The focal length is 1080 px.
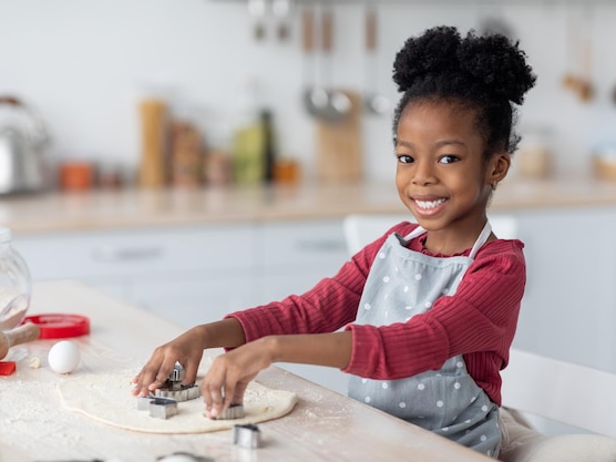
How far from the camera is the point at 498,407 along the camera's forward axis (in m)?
1.47

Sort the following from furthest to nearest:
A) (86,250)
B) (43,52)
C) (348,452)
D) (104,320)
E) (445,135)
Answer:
(43,52) → (86,250) → (104,320) → (445,135) → (348,452)

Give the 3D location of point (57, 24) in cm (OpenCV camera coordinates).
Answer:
(-79, -65, 341)

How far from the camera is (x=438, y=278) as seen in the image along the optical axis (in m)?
1.48

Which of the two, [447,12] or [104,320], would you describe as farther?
[447,12]

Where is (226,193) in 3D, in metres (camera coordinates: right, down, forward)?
(-0.26, -0.12, 3.46)

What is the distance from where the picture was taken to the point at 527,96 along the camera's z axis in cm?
400

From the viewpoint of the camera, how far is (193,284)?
3.02 metres

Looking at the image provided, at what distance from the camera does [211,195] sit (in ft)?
11.1

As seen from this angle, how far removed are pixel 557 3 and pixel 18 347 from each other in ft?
9.67

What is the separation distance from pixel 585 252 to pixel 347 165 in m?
0.88

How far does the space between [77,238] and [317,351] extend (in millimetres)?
1746

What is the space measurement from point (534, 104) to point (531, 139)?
134 millimetres

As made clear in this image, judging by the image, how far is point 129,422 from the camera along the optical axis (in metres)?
1.19

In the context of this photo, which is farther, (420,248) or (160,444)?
(420,248)

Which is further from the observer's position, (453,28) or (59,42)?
(59,42)

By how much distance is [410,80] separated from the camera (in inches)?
59.1

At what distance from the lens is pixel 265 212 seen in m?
3.05

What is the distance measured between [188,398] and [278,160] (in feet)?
8.19

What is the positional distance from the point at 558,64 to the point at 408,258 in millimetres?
2741

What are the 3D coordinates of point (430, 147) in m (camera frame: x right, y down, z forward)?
(0.16, -0.11, 1.41)

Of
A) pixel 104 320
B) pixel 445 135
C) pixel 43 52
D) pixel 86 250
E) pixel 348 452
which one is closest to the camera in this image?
pixel 348 452

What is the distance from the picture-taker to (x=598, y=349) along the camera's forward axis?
3545 millimetres
